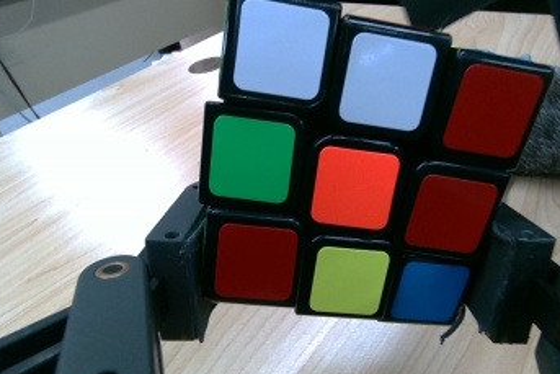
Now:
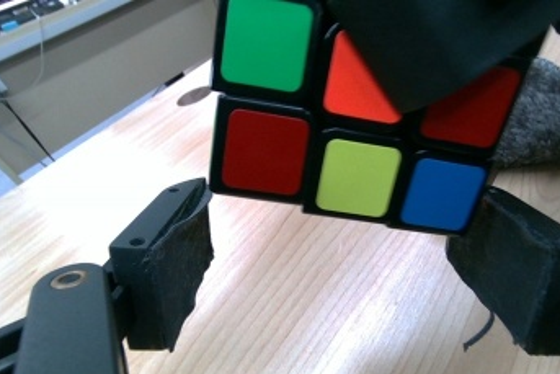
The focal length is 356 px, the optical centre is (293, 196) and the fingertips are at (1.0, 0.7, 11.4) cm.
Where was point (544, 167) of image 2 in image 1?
out of view
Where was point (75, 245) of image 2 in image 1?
[68, 207]
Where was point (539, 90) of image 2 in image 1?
out of view
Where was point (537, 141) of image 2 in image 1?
out of view
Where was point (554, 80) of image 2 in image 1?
out of view
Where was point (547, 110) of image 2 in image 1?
out of view
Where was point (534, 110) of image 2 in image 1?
out of view
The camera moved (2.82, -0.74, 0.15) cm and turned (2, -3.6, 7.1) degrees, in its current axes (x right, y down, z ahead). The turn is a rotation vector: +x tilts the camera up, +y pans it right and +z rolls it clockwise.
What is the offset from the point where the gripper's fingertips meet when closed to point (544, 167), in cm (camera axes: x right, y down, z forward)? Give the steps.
Match in image 1: out of view, so can't triangulate
Estimated depth ≈ 19.8 cm
Right of the camera = (x - centre x) * depth / focal length = (544 - 293) * 19.8 / 356 = 14.0 cm
Down from the camera = (y - centre y) * depth / focal length = (167 - 196) * 19.8 / 356 = -1.6 cm
From the fingertips = (right, down, depth) - fingertips = (14.0, -1.6, 19.8) - (1.0, 0.7, 11.4) = (13.0, -2.3, 8.4) cm
Is that point where the fingertips would close? no
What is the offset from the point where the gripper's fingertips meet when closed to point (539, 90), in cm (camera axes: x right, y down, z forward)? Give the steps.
Match in image 1: out of view, so can't triangulate
Estimated depth ≈ 18.8 cm
Right of the camera ≈ 13.2 cm
Down from the camera ≈ -5.6 cm
From the fingertips = (right, down, depth) - fingertips = (13.2, -5.6, 18.8) - (1.0, 0.7, 11.4) = (12.2, -6.3, 7.4) cm
Is that point where the fingertips would close? no
